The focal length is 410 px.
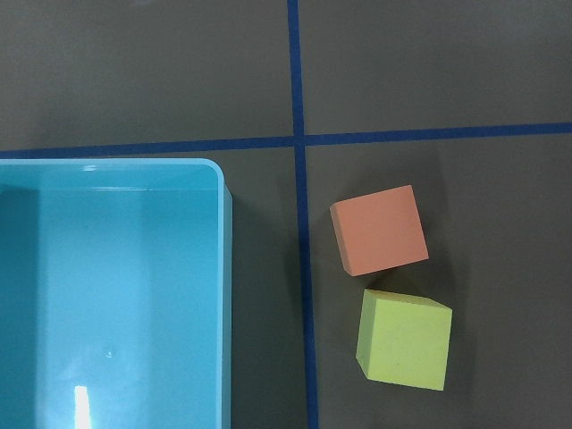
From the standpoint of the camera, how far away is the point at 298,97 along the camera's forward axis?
39.4 centimetres

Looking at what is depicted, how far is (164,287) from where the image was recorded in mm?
389

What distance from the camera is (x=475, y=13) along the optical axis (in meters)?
0.393

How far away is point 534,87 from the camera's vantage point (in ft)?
1.280

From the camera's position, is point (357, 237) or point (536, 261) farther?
point (536, 261)

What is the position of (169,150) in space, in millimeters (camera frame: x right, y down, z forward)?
(-111, -63, 396)

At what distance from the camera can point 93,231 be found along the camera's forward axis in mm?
391

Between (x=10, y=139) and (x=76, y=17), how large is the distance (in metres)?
0.135

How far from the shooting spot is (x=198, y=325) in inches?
15.24

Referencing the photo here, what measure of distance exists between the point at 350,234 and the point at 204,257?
0.470 feet

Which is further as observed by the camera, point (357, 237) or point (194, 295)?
point (194, 295)

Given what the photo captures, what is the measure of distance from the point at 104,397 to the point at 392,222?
1.011 ft

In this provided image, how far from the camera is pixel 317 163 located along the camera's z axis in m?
0.392

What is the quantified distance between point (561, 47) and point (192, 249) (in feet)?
1.306

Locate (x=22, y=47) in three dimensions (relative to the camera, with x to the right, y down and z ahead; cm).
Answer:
(-25.6, -16.4, 40.1)

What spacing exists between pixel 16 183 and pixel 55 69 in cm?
11.9

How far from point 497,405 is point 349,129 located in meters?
0.291

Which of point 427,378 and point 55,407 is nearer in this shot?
point 427,378

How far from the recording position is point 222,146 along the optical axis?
0.395m

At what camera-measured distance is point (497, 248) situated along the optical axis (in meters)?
0.386

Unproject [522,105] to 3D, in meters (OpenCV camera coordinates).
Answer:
(0.223, -0.104, 0.390)
